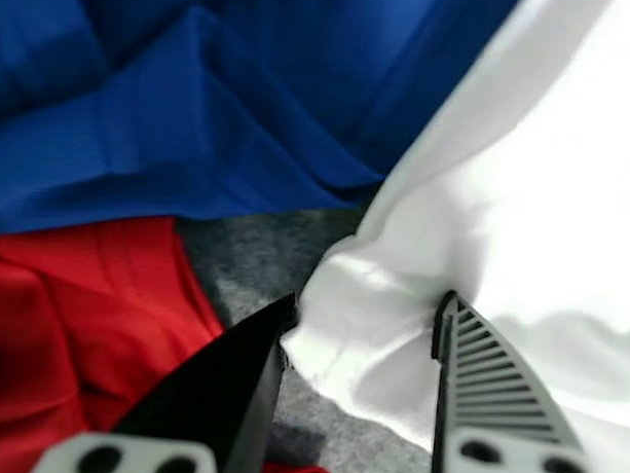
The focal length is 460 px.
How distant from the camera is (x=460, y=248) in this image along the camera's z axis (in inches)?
4.50

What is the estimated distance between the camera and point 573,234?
0.12 meters

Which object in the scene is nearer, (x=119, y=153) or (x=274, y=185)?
(x=119, y=153)

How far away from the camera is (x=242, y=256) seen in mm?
118

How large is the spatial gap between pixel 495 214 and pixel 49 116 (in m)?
0.09

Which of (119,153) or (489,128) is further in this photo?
(489,128)

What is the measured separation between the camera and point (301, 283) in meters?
0.12

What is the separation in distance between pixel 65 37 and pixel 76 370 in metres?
0.08

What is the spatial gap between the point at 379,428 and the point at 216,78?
0.11 metres

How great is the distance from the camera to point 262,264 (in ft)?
0.39

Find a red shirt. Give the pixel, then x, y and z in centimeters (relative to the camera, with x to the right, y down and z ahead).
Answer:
(83, 313), at (-5.7, 1.9, 11.6)

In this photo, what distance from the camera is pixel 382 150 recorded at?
10.2cm

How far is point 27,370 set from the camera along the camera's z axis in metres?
0.11

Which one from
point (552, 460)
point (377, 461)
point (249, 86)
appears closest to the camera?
point (552, 460)

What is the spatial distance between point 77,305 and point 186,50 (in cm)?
7.1

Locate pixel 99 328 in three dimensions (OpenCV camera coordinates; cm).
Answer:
(-5.5, 2.4, 12.0)

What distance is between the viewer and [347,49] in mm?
95

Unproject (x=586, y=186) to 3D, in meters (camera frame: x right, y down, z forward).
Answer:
(0.065, -0.012, 0.111)

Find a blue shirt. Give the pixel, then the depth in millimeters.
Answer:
[196, 107], 74 millimeters
